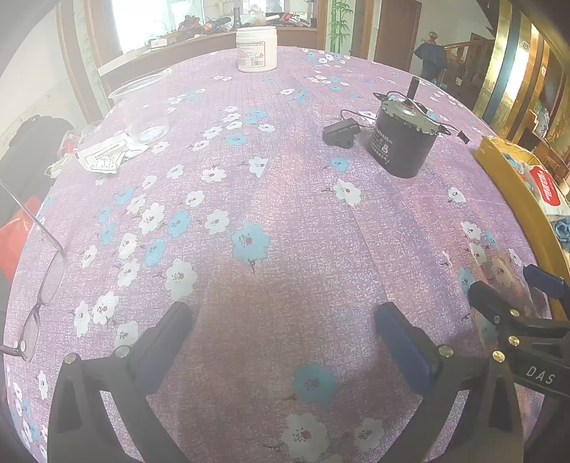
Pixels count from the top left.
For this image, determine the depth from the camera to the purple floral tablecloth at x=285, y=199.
around 0.155 metres
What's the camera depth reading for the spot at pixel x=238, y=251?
around 0.132 metres
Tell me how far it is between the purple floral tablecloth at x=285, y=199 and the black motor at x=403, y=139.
around 0.111 metres
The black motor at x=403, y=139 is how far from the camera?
around 0.147 metres
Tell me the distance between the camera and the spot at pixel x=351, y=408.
around 0.082 metres
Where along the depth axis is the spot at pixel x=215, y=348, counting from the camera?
around 0.100 metres
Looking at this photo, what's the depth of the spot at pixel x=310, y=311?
around 0.112 metres
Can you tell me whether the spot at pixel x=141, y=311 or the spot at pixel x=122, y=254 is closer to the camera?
the spot at pixel x=141, y=311
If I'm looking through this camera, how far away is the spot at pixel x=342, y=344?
around 0.102 metres
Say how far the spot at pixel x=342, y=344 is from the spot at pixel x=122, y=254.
around 0.159 metres
